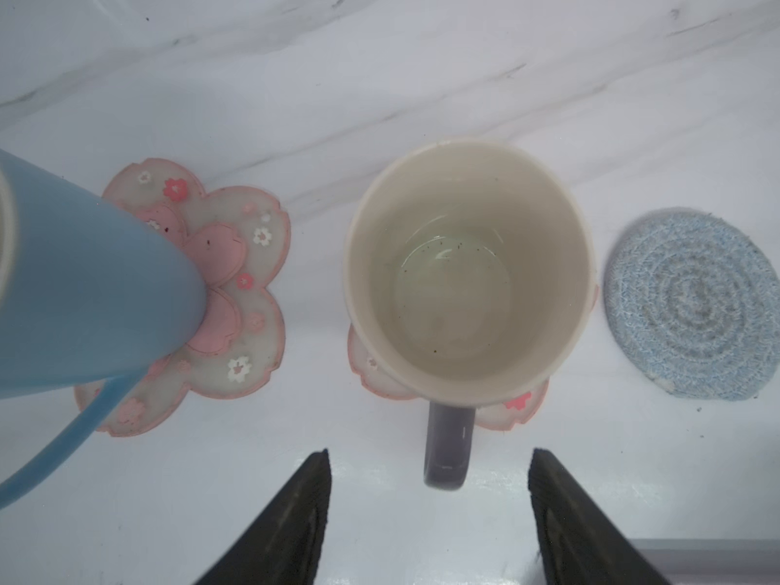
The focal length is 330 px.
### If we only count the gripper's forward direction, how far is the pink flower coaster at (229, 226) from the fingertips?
approximately 5.3in

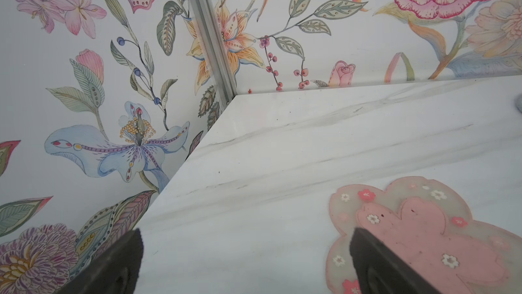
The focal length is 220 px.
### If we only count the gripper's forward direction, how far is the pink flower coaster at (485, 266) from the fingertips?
approximately 1.4in

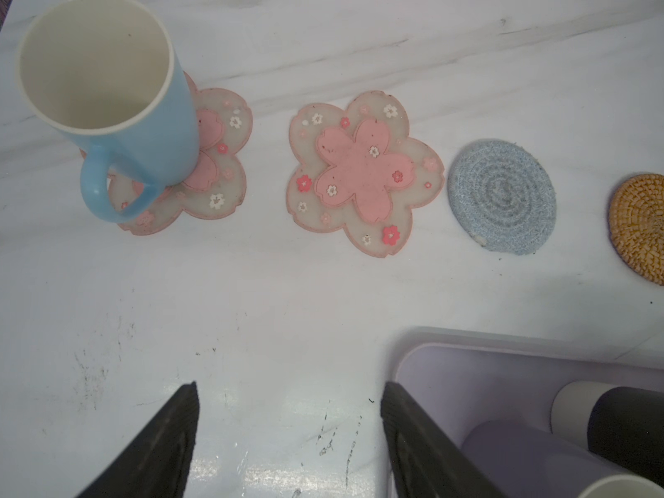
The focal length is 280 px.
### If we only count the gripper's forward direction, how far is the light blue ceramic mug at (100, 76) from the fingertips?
approximately 6.2in

